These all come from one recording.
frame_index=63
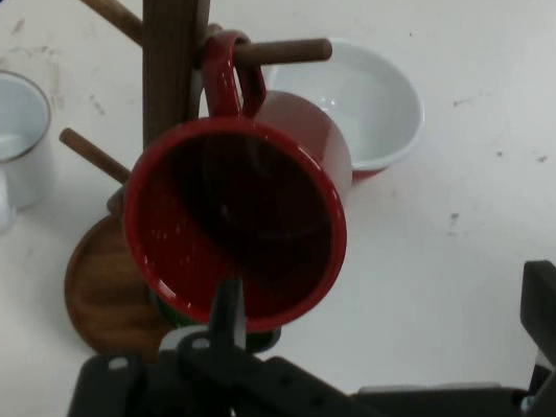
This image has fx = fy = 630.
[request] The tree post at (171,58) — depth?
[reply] approximately 0.269 meters
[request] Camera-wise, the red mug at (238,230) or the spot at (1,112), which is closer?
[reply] the red mug at (238,230)
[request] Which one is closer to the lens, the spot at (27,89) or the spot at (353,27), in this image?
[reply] the spot at (27,89)
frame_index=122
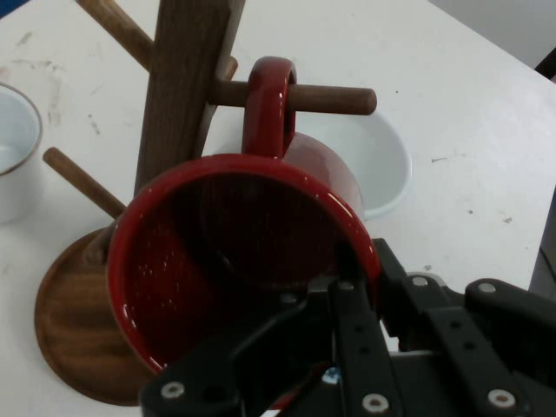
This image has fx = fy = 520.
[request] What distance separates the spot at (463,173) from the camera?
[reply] approximately 0.609 meters
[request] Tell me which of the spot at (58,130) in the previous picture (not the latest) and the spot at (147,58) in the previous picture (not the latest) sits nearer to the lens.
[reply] the spot at (147,58) in the previous picture (not the latest)
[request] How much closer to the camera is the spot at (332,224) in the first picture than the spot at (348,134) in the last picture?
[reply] 0.281 meters
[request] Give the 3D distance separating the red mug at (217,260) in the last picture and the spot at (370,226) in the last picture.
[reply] approximately 0.310 meters
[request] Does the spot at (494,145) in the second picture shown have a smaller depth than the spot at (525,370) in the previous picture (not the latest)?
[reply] no
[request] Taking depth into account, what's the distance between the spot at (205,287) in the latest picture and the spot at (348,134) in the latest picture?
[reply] approximately 0.344 meters
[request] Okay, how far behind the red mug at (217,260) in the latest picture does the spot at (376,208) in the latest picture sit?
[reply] approximately 0.208 meters
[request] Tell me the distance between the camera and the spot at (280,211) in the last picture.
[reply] approximately 0.234 meters
